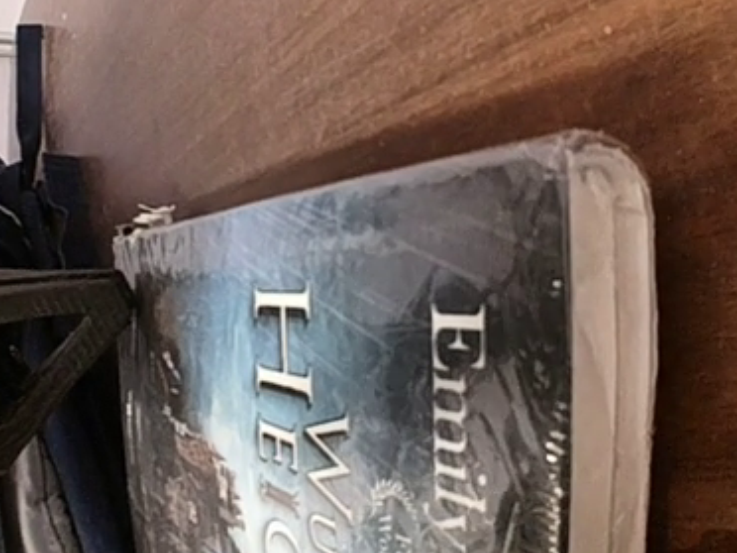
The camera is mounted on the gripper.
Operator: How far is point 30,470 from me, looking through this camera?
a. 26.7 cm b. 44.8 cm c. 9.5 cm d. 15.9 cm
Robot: a. 26.7 cm
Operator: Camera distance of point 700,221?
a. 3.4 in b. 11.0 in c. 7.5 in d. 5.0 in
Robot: a. 3.4 in
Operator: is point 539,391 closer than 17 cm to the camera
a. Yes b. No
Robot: a. Yes
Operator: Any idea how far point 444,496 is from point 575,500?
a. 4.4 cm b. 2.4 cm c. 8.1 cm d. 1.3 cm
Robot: b. 2.4 cm
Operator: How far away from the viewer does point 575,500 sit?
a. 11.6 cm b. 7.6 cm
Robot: b. 7.6 cm
